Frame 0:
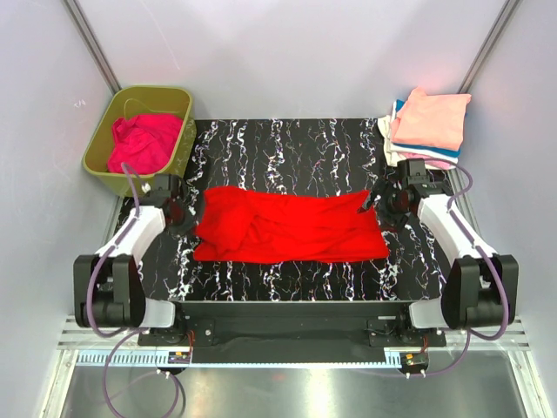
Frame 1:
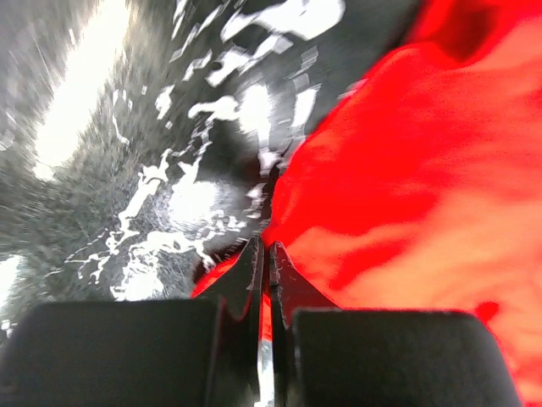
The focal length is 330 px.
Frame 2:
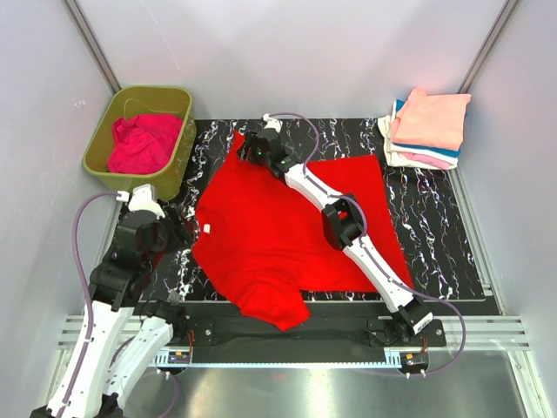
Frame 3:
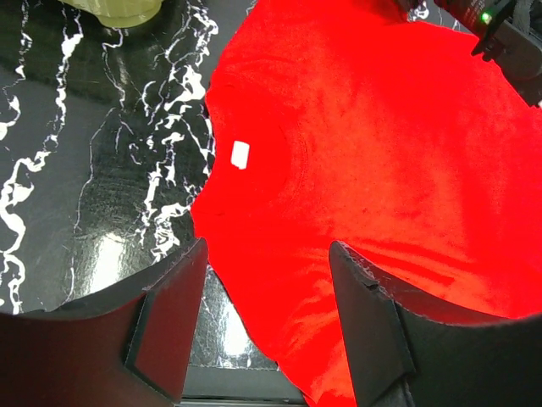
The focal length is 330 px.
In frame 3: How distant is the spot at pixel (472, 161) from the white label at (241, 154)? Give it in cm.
33.1 centimetres.
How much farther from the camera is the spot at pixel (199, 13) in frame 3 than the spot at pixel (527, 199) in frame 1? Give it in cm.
18.6 centimetres.
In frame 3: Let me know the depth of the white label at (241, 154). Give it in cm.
36.5 centimetres.
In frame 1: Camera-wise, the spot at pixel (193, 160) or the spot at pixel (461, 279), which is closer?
The spot at pixel (193, 160).
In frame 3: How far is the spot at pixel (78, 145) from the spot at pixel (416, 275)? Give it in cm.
40.7 centimetres.
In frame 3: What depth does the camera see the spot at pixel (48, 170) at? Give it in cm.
31.2 centimetres.
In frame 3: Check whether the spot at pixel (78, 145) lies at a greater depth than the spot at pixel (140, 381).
Yes.
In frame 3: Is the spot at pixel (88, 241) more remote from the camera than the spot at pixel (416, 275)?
No.
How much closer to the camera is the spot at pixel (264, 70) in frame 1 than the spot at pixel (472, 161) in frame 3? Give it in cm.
31.2 centimetres.
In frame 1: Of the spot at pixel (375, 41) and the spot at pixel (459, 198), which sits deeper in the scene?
The spot at pixel (459, 198).
